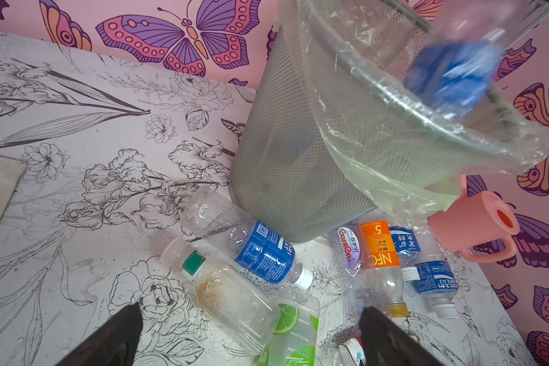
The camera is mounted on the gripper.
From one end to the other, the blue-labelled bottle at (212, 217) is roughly 22.8 cm.
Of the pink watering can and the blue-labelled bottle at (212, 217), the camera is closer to the blue-labelled bottle.
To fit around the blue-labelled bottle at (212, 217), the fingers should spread 6.3 cm.
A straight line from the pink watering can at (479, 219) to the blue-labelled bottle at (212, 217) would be 56.0 cm long.
